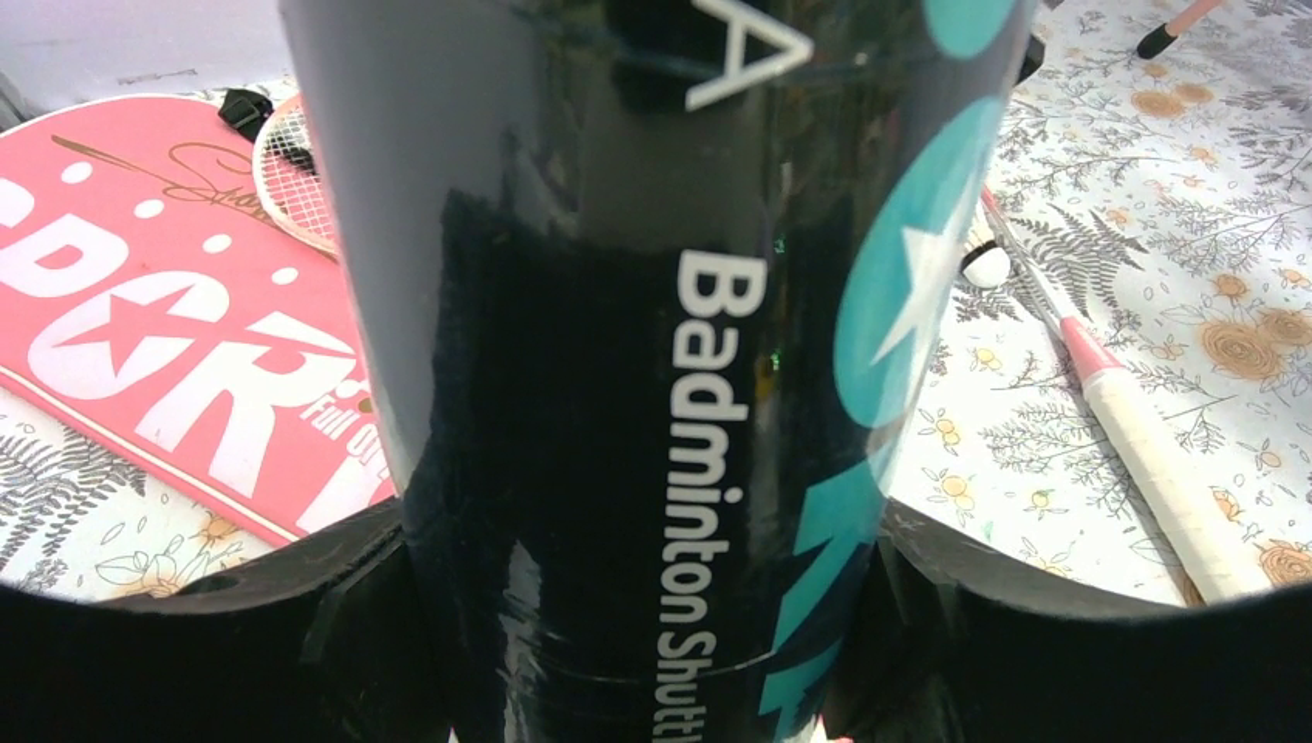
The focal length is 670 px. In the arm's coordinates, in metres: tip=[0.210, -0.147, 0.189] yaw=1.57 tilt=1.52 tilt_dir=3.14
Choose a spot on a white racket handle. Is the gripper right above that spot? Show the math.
White racket handle: pixel (1223, 568)
Going straight down, the gripper lands at: (655, 663)
Error right in the picture ≈ 0.254 m
Error up in the picture ≈ 0.033 m
Picture right, in the arm's axes = (cos(yaw), sin(yaw)) = (cos(1.57), sin(1.57)) = (0.001, 1.000)
Picture up, in the arm's axes = (-sin(yaw), cos(yaw)) = (-1.000, 0.001)
Move = error right · picture right + error up · picture up = 0.254 · (0.001, 1.000) + 0.033 · (-1.000, 0.001) = (-0.033, 0.254) m
New position = tip + move = (0.210, -0.147) + (-0.033, 0.254) = (0.177, 0.107) m
Length of the move = √((-0.033)² + 0.254²) = 0.256 m
Lined up (within 0.02 m)? 0.256 ≥ 0.02, so no
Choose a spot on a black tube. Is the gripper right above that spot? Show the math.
Black tube: pixel (653, 202)
Going straight down, the gripper lands at: (655, 663)
Error right in the picture ≈ 0.002 m
Error up in the picture ≈ -0.034 m, ignoring height (the point only appears above the landing spot because of the viewpoint)
Picture right, in the arm's axes = (cos(yaw), sin(yaw)) = (cos(1.57), sin(1.57)) = (0.001, 1.000)
Picture up, in the arm's axes = (-sin(yaw), cos(yaw)) = (-1.000, 0.001)
Move = error right · picture right + error up · picture up = 0.002 · (0.001, 1.000) + (-0.034) · (-1.000, 0.001) = (0.034, 0.002) m
New position = tip + move = (0.210, -0.147) + (0.034, 0.002) = (0.244, -0.145) m
Length of the move = √(0.034² + 0.002²) = 0.034 m
Lined up (within 0.02 m)? 0.034 ≥ 0.02, so no
